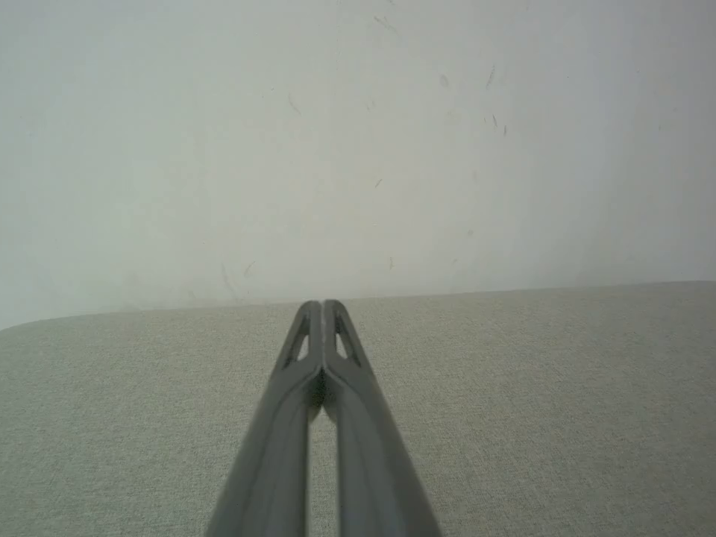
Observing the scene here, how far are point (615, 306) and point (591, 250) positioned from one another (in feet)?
0.77

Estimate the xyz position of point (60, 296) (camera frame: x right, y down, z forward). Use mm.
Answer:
(-467, 45, 542)

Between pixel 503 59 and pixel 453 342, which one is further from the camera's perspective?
pixel 503 59

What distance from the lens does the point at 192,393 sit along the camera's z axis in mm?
291

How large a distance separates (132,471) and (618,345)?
42.6 centimetres

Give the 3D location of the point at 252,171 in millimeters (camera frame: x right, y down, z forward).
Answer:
(-148, -137, 507)

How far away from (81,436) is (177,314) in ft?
0.64

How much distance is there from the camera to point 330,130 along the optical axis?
0.50m

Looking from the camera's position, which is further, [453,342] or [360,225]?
[360,225]

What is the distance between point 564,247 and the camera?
642 millimetres

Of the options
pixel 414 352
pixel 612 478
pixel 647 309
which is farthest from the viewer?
pixel 647 309

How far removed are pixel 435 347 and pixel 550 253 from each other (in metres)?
0.40

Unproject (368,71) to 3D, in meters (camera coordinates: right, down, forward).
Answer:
(0.013, -0.257, 0.473)

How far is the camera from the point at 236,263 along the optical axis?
0.56 meters

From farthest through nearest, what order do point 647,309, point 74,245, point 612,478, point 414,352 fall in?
point 74,245 → point 647,309 → point 414,352 → point 612,478

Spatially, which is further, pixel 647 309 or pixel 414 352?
pixel 647 309

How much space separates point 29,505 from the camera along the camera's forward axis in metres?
0.20

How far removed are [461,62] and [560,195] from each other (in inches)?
10.45

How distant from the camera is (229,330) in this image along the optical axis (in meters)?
0.39

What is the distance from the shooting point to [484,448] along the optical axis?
25.0cm

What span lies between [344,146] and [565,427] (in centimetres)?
40.9

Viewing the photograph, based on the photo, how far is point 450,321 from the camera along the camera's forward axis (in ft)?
1.34

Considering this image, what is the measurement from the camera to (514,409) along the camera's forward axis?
0.28 meters
